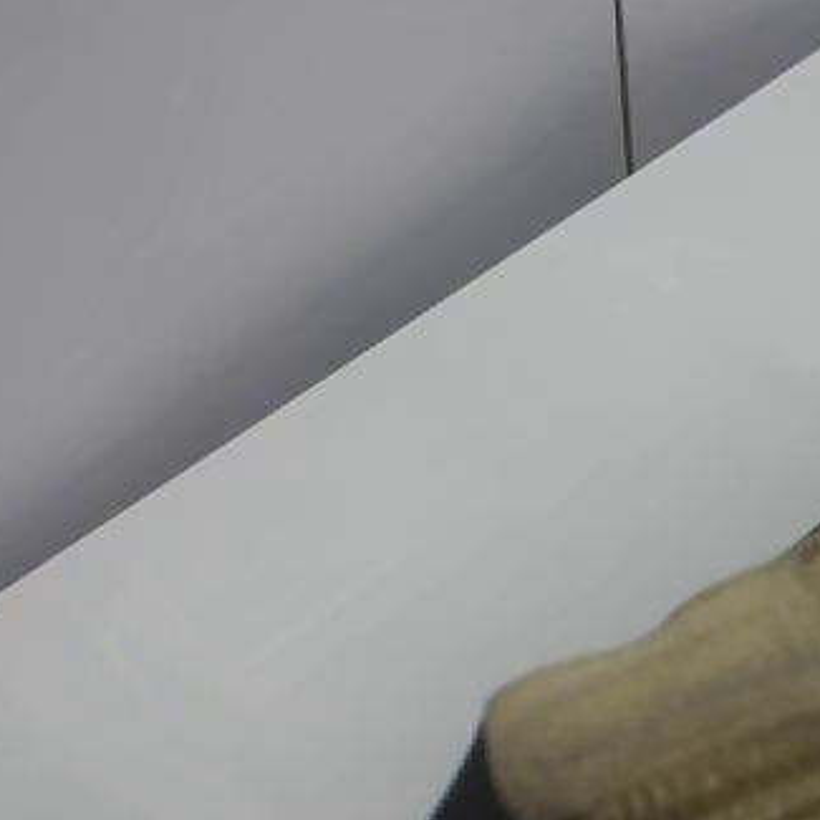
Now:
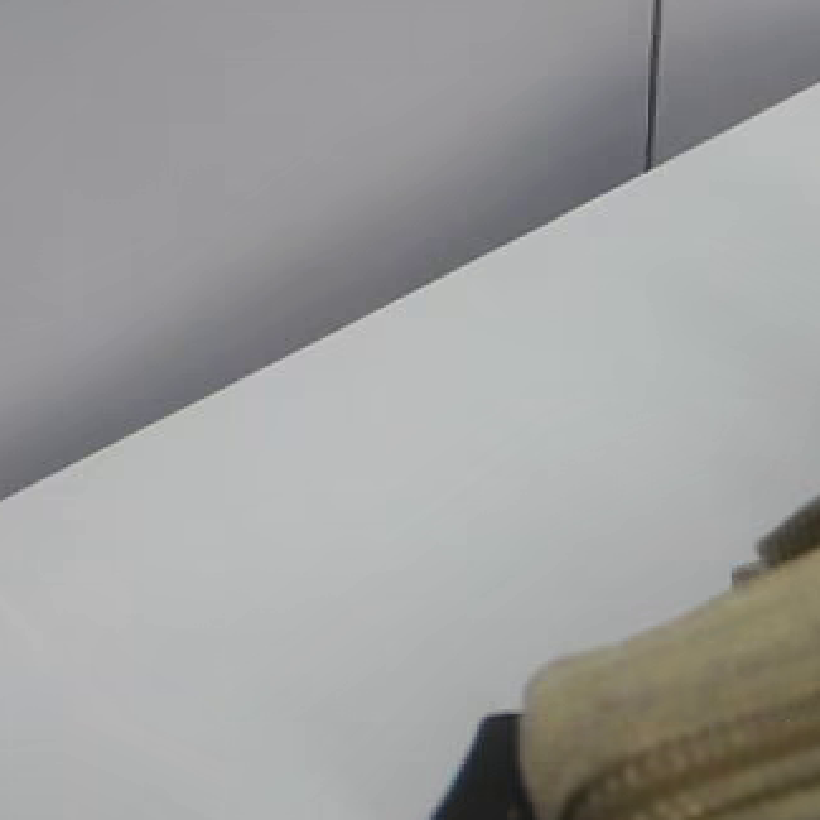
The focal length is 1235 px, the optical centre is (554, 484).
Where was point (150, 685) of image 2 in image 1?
[170, 754]
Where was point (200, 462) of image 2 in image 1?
[204, 523]
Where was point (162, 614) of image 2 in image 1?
[177, 681]
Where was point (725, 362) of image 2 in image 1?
[721, 363]
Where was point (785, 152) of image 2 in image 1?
[763, 143]
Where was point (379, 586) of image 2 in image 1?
[392, 630]
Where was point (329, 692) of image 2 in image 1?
[350, 743]
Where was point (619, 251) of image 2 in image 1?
[604, 262]
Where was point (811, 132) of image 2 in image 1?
[787, 119]
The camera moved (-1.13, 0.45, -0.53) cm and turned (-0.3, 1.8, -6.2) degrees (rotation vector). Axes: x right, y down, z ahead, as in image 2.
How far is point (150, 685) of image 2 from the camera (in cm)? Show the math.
In image 1: (170, 754)
Lens distortion: small
Without the rotation = (170, 754) rotated by (0.3, -1.8, 6.2) degrees = (101, 705)
Parallax in x = 101 - 150 = -49 px
Pixels from centre = 101 - 554 = -453 px
Depth = (focal length * move right - pixels from centre * move ahead) / parallax = (1235 * (-1.13) - (-453) * (-0.53)) / (-49) = (-1395.55 - 240.09) / (-49) = -1635.64 / (-49) = 33.4 cm
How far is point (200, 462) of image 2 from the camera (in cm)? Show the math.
In image 1: (204, 523)
Lens distortion: small
Without the rotation = (204, 523) rotated by (0.3, -1.8, 6.2) degrees = (160, 476)
Parallax in x = 160 - 200 = -40 px
Pixels from centre = 160 - 554 = -394 px
Depth = (focal length * move right - pixels from centre * move ahead) / parallax = (1235 * (-1.13) - (-394) * (-0.53)) / (-40) = (-1395.55 - 208.82) / (-40) = -1604.37 / (-40) = 40.1 cm
